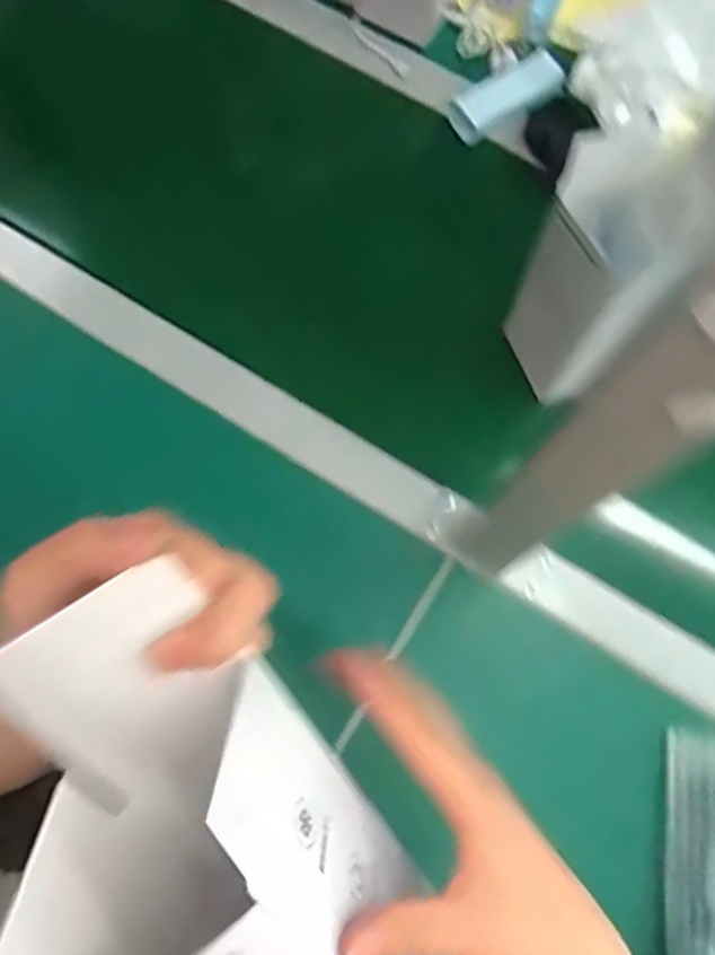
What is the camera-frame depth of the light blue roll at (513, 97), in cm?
63.0
